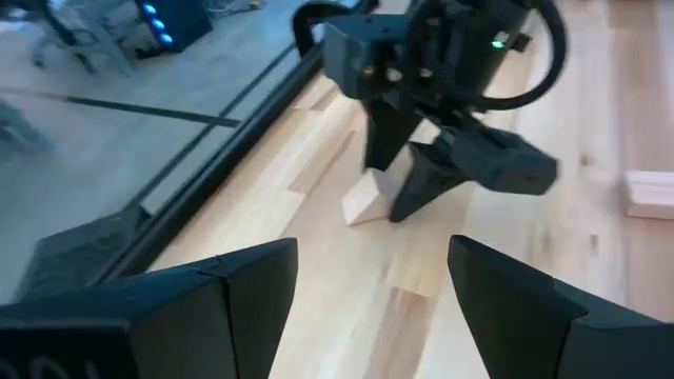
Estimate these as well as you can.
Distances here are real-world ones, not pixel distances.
Distance from the spot at pixel (x=300, y=232) to the spot at pixel (x=13, y=110)? A rough figure will do. Answer: 294 cm
Who's farther from the camera here, the spot at pixel (x=13, y=110) or the spot at pixel (x=501, y=343)? Answer: the spot at pixel (x=13, y=110)
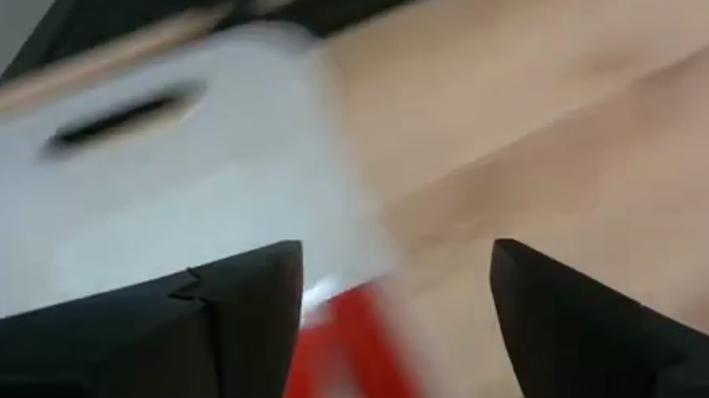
Distance from the spot at pixel (x=685, y=12) to the spot at pixel (x=276, y=304)? A rough figure will do. Answer: 32 cm
Who's farther from the camera here, the spot at pixel (x=483, y=333) or the spot at pixel (x=685, y=12)? Answer: the spot at pixel (x=685, y=12)
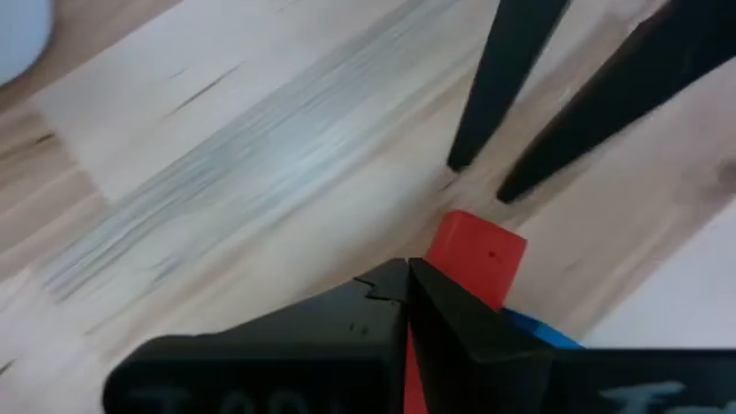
Distance from the spot at pixel (x=615, y=331) to the spot at pixel (x=33, y=212)? A rough figure will do. Answer: 20 cm
Who's farther from the camera here, the spot at pixel (x=490, y=105) or the spot at pixel (x=33, y=212)? Answer: the spot at pixel (x=33, y=212)
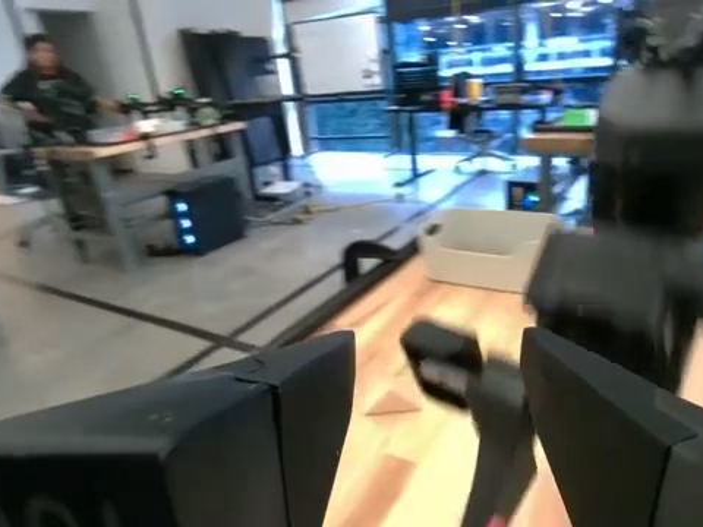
Distance from the spot at pixel (x=239, y=193) to the spot at pixel (x=220, y=311)? A rough figure will do. Answer: 131 cm
Who's farther from the camera here, the spot at pixel (x=220, y=311) or the spot at pixel (x=460, y=198)? Answer: the spot at pixel (x=460, y=198)
